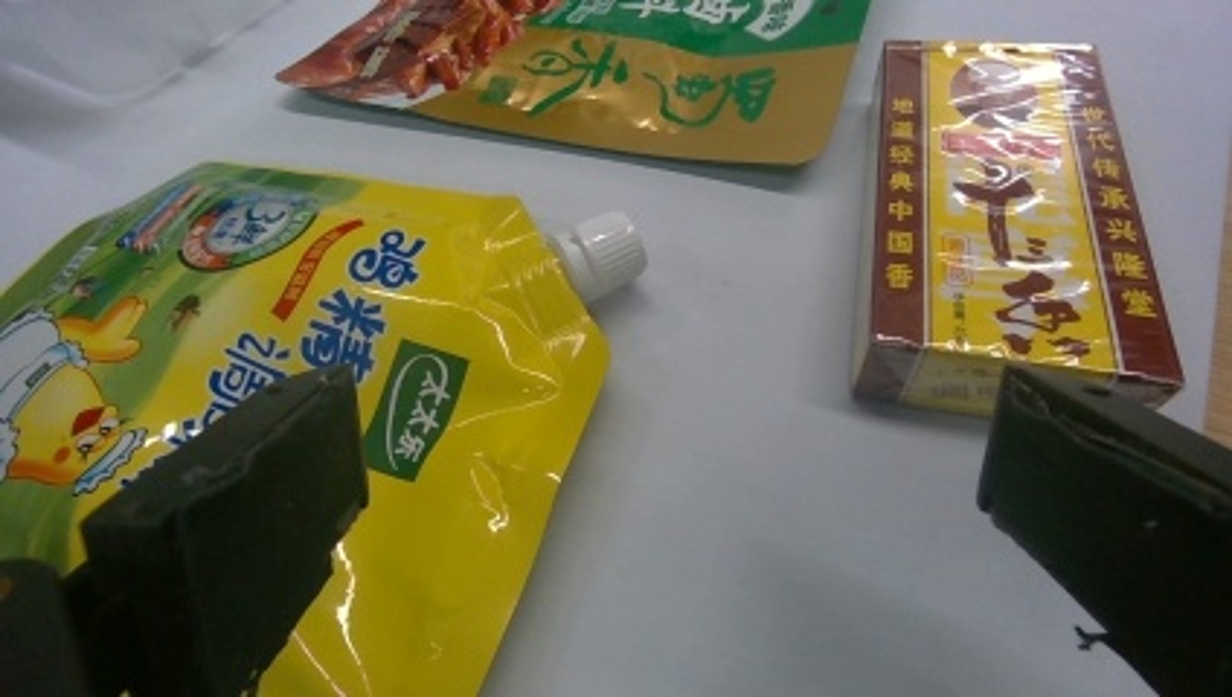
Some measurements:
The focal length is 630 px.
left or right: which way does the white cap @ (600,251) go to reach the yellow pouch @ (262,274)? Left.
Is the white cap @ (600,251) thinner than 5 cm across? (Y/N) Y.
